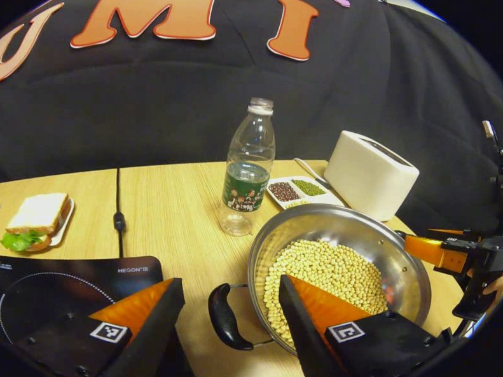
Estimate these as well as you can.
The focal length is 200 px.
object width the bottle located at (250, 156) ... 4.9 cm.
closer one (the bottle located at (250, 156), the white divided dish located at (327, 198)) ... The bottle.
